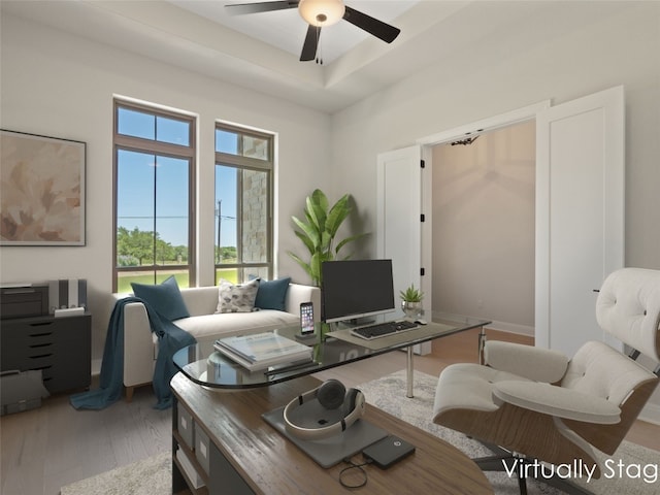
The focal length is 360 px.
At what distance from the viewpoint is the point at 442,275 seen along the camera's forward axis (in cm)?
593

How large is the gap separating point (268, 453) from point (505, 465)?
48.4 inches

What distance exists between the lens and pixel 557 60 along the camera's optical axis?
9.73ft

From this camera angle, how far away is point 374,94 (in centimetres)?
457

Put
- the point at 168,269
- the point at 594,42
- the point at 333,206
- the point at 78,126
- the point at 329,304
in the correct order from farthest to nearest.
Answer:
the point at 333,206 > the point at 168,269 > the point at 78,126 > the point at 594,42 > the point at 329,304

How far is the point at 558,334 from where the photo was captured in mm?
2852

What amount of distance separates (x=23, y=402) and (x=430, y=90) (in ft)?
15.0

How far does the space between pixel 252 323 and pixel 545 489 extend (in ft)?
8.20

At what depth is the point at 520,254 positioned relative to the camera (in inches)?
194

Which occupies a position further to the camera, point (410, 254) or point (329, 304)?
point (410, 254)

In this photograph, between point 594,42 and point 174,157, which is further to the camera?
point 174,157

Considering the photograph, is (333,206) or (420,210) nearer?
(420,210)

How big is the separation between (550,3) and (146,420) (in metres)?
4.35

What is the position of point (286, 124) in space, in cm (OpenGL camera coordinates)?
(-59, 165, -475)

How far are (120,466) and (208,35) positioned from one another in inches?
141

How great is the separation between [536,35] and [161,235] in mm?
4076

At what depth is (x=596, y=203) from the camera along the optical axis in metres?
2.66

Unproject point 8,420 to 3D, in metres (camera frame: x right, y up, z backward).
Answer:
(-2.19, -1.18, -2.43)

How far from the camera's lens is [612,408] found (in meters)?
1.22

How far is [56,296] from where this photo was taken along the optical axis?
293 centimetres

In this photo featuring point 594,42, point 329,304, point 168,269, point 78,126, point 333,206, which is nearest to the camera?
point 329,304

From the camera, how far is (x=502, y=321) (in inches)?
201

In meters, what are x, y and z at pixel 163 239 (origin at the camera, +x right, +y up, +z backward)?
(-1.82, 0.08, -3.88)
